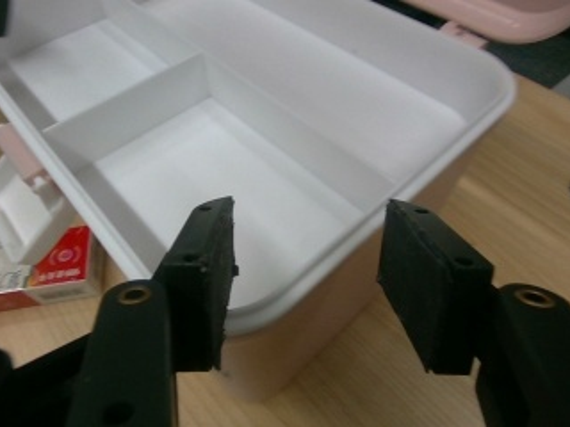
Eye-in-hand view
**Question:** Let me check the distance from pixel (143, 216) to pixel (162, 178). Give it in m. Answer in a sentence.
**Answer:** The real-world distance between pixel (143, 216) and pixel (162, 178) is approximately 0.019 m.

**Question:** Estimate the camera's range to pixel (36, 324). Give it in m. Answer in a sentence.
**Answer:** Relative to the camera, pixel (36, 324) sits at a depth of 0.223 m.

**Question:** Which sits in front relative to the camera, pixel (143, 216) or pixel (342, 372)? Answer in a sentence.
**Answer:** Out of pixel (143, 216) and pixel (342, 372), closest to the camera is pixel (143, 216).

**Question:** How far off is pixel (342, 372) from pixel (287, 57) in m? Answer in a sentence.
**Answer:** The Euclidean distance from pixel (287, 57) to pixel (342, 372) measures 0.171 m.

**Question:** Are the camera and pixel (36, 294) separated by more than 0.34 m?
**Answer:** no

